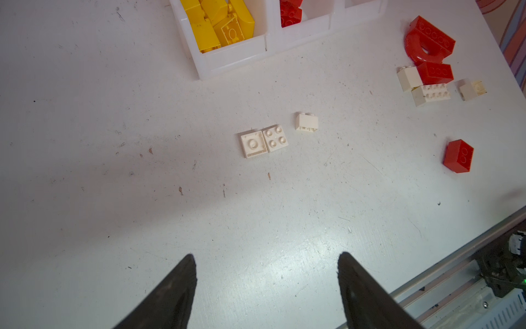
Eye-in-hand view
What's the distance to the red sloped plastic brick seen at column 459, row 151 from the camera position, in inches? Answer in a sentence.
The red sloped plastic brick seen at column 459, row 151 appears at a camera distance of 13.1 inches.
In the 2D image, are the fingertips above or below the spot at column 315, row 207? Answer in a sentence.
The fingertips appear below the spot at column 315, row 207 in the 2D image.
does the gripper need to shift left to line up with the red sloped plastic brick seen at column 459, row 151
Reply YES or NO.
NO
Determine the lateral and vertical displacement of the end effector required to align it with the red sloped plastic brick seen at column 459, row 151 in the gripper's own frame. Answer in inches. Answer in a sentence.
The sideways and vertical offset from the gripper's axis to the red sloped plastic brick seen at column 459, row 151 is 14.1 inches to the right and 1.9 inches down.
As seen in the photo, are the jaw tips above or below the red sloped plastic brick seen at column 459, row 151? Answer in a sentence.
In the photo, the jaw tips are below the red sloped plastic brick seen at column 459, row 151.
